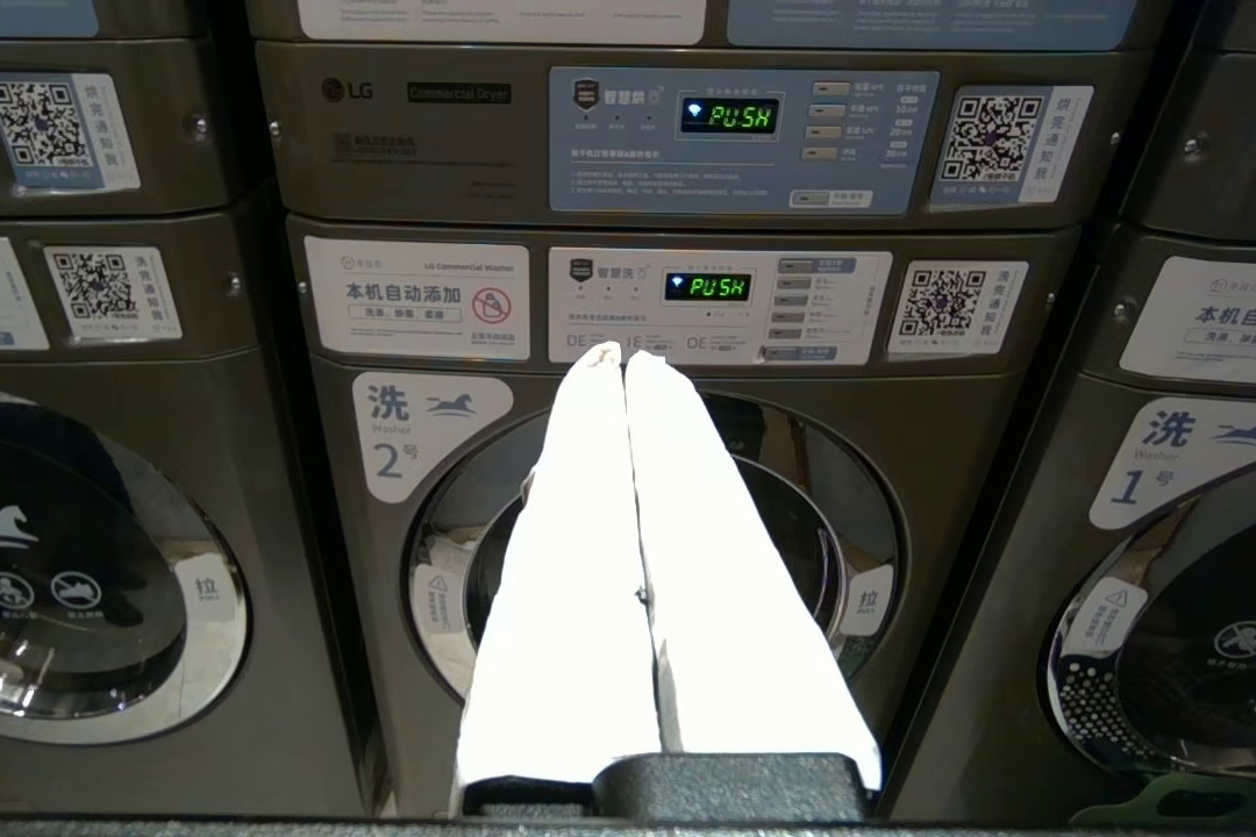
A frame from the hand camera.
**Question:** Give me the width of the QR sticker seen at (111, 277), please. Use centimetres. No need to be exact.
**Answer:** Around 9 centimetres, I'd say.

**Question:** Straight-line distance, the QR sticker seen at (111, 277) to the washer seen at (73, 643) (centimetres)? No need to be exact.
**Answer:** My estimate is 51 centimetres.

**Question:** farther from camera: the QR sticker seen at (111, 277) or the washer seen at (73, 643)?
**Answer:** The washer is farther.

